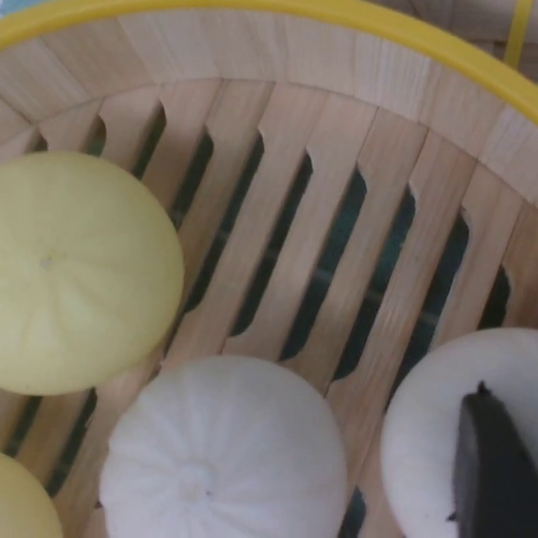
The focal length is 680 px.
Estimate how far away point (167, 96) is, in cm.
18.0
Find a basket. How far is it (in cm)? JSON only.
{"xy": [389, 191], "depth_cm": 17.5}
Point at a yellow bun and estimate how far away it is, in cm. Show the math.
Location: (54, 255)
Edges: (4, 163), (100, 383)
Apparent size = sqrt((100 - 4)^2 + (383 - 163)^2) = 240 px
Actual size: about 5.2 cm
Depth = focal length * actual size / apparent size = 680 * 5.2 / 240 = 14.7 cm
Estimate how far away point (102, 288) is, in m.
0.14
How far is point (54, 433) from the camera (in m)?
0.17
